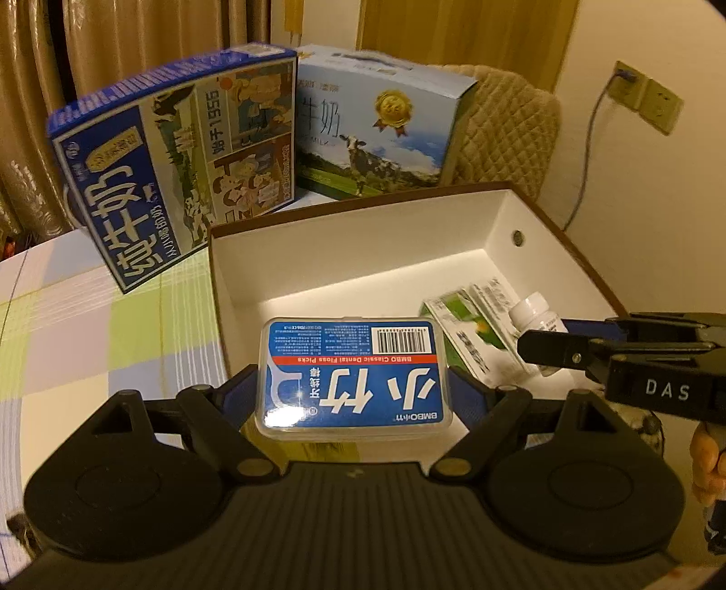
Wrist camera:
For this photo, is the blue plastic floss-pick case near (351,377) or the white open box near (363,245) closer to the camera? Return JSON. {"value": "blue plastic floss-pick case"}
The length of the blue plastic floss-pick case near (351,377) is what (centimeters)? Return JSON. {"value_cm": 8.0}
Roughly how far is the blue plastic floss-pick case near (351,377) from the white open box near (363,245) in the actual scene (centimeters)? Return JSON. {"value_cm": 23.3}
